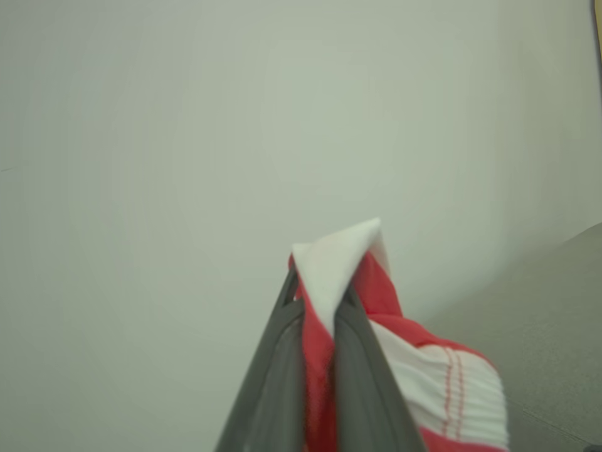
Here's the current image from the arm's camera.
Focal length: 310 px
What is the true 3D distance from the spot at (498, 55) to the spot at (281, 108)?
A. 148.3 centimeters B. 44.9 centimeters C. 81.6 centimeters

C

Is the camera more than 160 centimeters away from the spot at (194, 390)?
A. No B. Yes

A

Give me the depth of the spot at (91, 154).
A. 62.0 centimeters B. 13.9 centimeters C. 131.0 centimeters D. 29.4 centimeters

A

